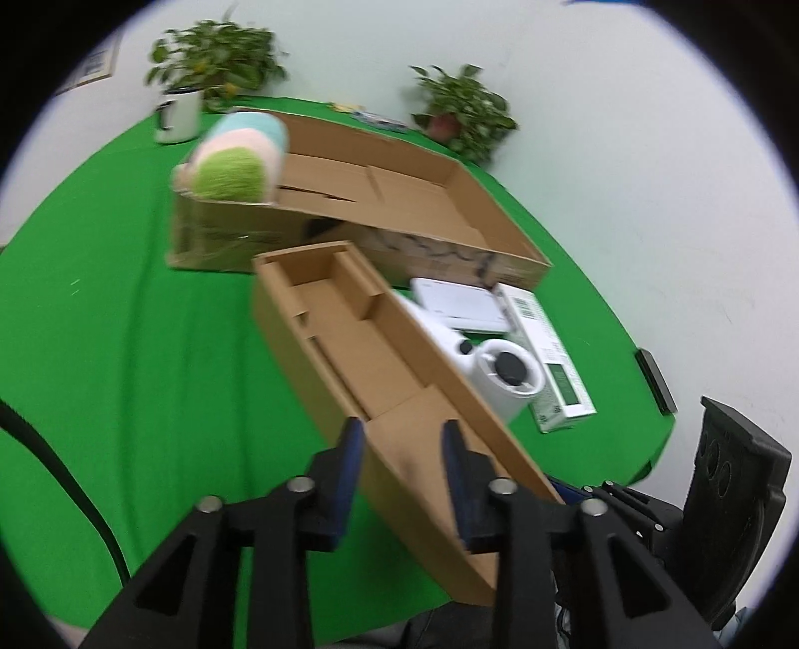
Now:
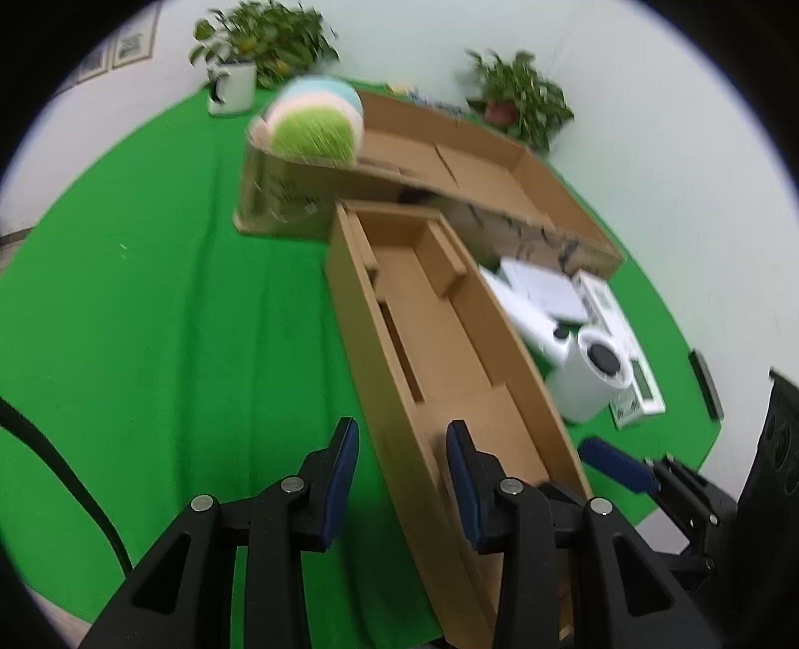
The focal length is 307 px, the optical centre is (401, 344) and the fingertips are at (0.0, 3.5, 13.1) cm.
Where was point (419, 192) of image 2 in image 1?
[330, 221]
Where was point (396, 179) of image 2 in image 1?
[307, 212]
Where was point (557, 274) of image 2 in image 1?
[475, 288]
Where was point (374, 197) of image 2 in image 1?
[286, 230]
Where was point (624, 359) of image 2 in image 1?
[534, 367]
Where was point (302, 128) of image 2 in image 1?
[218, 171]
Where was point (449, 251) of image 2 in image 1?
[359, 278]
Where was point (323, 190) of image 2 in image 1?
[243, 227]
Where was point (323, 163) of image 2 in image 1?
[238, 203]
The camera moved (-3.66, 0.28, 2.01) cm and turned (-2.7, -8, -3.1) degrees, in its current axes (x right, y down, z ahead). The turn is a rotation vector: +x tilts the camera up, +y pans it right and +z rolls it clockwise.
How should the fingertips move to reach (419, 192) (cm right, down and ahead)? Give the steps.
In image 1: (330, 221)
Lens distortion: too large to triangulate
Depth ≈ 20.8 cm
Right of the camera ≈ 1.3 cm
Down from the camera ≈ -11.3 cm
Offset = (right, down, depth) - fingertips = (1.3, -11.3, 20.8) - (0.0, 3.5, 13.1) = (1.3, -14.8, 7.7) cm
Would closing now pinch that exact spot? no
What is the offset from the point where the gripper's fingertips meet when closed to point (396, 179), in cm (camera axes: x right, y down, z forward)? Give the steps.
In image 1: (307, 212)
Lens distortion: too large to triangulate
Depth ≈ 19.6 cm
Right of the camera ≈ -0.4 cm
Down from the camera ≈ -11.8 cm
Offset = (right, down, depth) - fingertips = (-0.4, -11.8, 19.6) - (0.0, 3.5, 13.1) = (-0.4, -15.3, 6.5) cm
Would closing now pinch that exact spot? no
